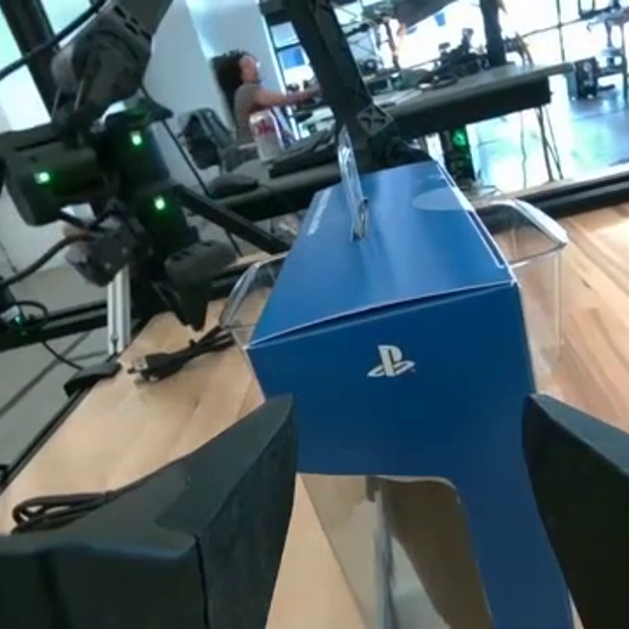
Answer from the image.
Q1. in gripper frame, up/down to the blue box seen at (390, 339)?
A1. Up by 0.6 cm

Q2. What is the depth gap between the gripper fingertips and the blue box, along the approach direction only?
A2. 2.3 cm

Q3. Find the left/right offset of the blue box relative to the tips of the gripper.
A3. Left by 0.5 cm

